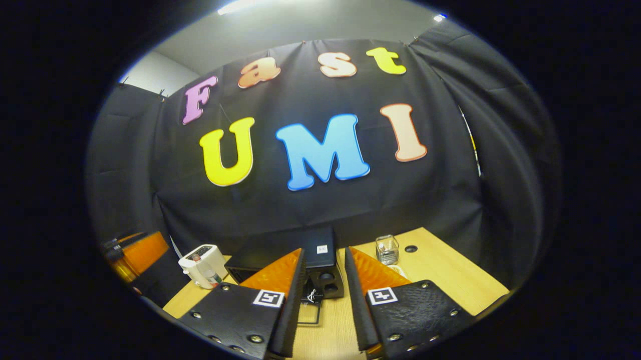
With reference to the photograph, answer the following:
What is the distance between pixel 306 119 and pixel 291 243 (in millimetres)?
540

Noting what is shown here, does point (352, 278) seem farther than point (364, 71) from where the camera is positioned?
No

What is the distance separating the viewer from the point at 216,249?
1.741 feet

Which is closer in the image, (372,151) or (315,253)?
(315,253)

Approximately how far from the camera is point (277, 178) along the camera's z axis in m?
0.645

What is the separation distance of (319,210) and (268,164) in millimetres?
306

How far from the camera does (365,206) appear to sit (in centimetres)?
65.5

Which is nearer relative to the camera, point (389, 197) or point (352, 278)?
point (352, 278)

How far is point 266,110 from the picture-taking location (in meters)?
0.605

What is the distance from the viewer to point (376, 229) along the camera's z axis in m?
0.669

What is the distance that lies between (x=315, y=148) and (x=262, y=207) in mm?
365

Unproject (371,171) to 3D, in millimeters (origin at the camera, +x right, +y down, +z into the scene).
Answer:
(207, -58, 634)

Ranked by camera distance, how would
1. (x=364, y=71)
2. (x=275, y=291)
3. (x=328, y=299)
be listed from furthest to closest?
(x=364, y=71), (x=328, y=299), (x=275, y=291)

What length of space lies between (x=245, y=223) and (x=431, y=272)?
0.794m

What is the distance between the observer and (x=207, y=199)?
25.16 inches

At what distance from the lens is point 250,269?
34.9 centimetres

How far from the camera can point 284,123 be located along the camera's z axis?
61.4 cm

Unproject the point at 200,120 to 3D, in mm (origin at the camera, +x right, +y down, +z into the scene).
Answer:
(-632, -376, 592)

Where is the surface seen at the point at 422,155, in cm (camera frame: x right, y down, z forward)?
(45.6, -14.6, 61.0)

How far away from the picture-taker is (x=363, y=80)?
1.896 feet

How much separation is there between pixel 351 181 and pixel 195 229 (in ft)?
2.792

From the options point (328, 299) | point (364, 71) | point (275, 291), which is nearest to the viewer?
point (275, 291)

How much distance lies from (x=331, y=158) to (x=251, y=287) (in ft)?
1.947
